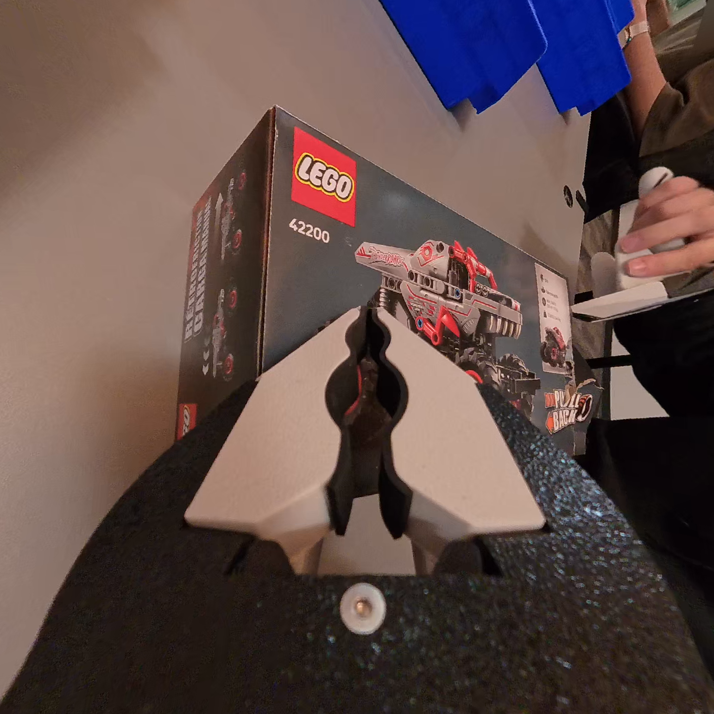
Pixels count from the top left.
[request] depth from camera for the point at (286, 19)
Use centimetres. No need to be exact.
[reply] That's 26 cm.
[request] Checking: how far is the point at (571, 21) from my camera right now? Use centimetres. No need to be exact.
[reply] 51 cm, roughly.
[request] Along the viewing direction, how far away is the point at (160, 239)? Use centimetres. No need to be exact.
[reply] The camera is 19 cm from the point at (160, 239).
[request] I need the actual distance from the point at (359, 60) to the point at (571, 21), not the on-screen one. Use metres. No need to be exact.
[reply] roughly 0.43 m
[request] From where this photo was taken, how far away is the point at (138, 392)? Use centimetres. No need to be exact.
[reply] The depth is 18 cm.
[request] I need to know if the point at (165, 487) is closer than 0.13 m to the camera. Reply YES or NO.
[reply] YES.
